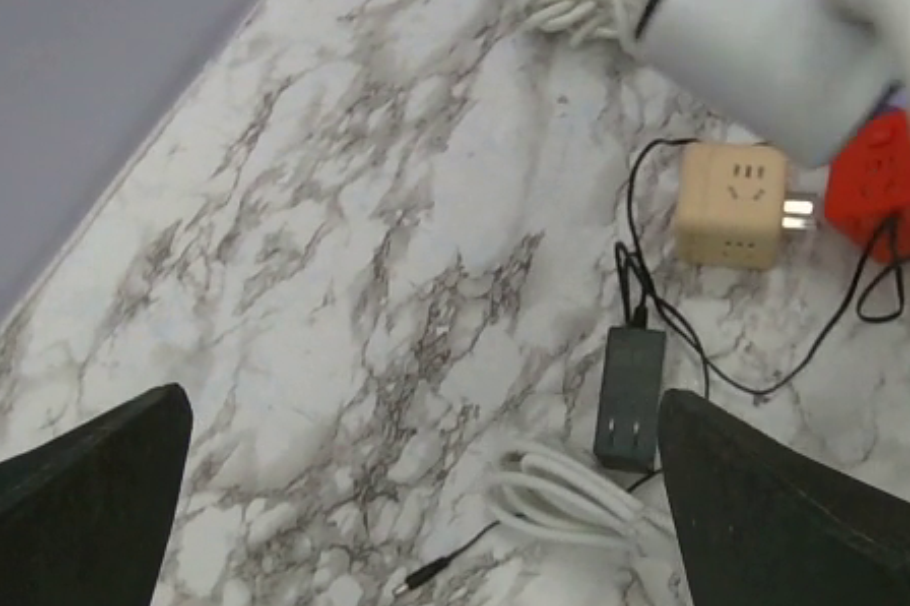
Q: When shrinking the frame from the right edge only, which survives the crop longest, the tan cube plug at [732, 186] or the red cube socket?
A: the tan cube plug
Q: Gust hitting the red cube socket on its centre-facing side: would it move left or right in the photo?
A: right
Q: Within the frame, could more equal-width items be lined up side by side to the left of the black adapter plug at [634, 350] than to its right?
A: yes
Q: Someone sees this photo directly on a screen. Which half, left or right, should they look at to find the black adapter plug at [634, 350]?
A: right
